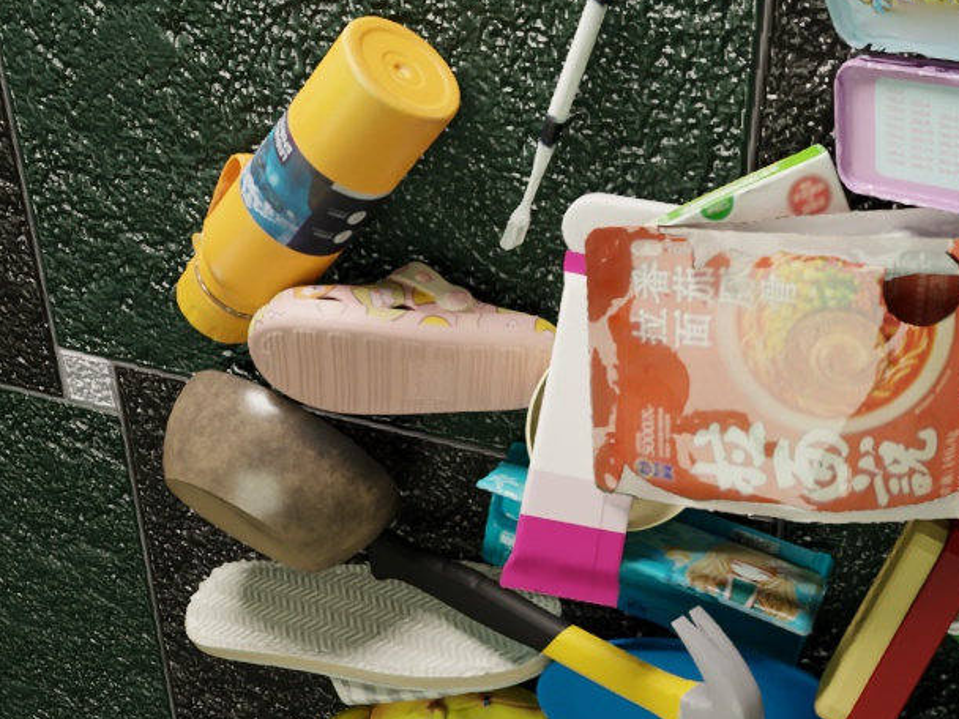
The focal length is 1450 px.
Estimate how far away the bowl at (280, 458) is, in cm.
96.2
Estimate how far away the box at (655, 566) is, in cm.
92.9
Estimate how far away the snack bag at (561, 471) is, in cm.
83.4
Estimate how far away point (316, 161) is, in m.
0.84
